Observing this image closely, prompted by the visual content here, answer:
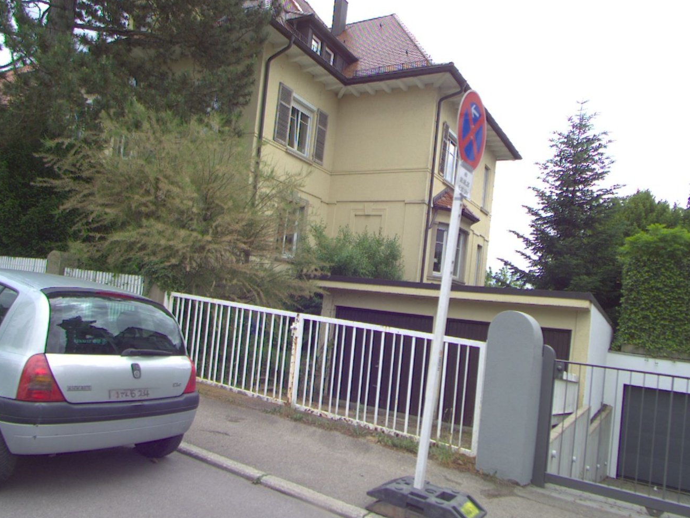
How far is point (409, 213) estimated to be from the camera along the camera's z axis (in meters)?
17.3

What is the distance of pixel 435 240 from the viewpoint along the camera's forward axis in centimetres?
1778

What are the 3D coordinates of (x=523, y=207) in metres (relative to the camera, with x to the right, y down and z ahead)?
(6.63, -1.83, 19.24)

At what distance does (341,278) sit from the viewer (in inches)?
569

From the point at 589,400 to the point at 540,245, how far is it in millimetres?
9155

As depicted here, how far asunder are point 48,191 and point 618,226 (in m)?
16.7

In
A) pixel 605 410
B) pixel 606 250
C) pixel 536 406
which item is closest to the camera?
pixel 536 406

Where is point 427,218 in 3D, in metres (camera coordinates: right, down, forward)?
(2.73, -1.26, 17.14)

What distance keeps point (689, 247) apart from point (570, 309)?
6.45 m

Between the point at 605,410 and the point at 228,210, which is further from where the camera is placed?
the point at 605,410

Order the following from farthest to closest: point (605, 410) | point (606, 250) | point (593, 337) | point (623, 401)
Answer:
point (606, 250)
point (623, 401)
point (605, 410)
point (593, 337)

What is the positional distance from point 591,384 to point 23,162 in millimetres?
12268

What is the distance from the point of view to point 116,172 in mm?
9277

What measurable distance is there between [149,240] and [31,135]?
4.63m

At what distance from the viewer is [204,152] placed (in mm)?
8837

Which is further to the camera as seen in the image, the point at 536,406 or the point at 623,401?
the point at 623,401

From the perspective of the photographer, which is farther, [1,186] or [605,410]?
[605,410]

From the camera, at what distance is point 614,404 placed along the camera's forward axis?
13514 millimetres

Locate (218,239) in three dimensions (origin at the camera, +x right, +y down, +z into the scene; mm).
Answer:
(-2097, -309, 8752)

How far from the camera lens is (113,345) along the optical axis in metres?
4.16

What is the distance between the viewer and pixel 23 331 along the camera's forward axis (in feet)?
11.4

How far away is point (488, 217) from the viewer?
23.0 meters

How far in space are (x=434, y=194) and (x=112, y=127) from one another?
1117cm
